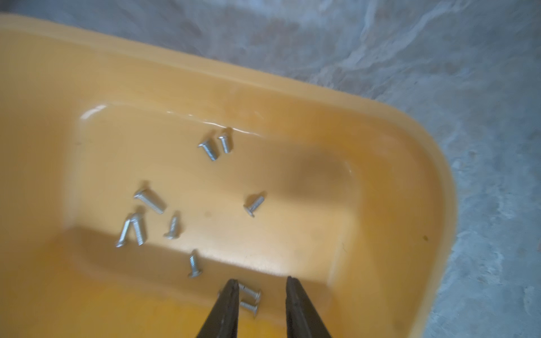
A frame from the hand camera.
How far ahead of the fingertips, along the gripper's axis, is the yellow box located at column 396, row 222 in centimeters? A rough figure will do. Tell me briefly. About 2 cm, forward only.
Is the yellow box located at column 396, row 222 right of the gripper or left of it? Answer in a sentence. The answer is right.
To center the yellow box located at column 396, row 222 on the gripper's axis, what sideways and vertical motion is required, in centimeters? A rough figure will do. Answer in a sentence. Move 7 cm right and 2 cm up.
